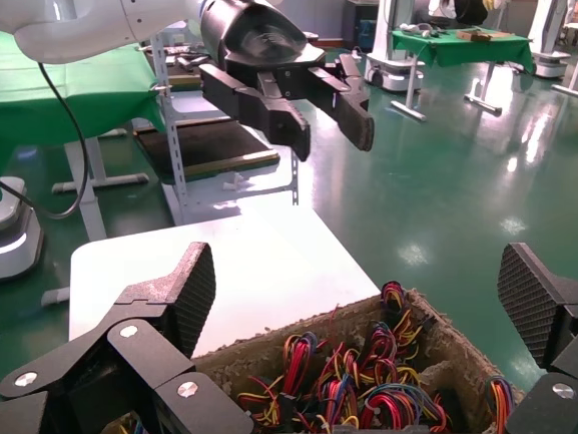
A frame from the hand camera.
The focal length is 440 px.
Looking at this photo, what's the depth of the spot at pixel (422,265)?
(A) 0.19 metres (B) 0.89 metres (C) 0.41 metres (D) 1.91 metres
D
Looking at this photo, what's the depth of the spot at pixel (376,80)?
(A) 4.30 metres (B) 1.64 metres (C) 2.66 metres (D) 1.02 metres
A
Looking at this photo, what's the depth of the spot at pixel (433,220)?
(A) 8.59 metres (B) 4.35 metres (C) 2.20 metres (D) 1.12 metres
C
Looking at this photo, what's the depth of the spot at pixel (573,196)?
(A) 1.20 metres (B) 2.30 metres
B
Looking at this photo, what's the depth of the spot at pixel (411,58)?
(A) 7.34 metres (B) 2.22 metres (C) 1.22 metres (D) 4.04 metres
D
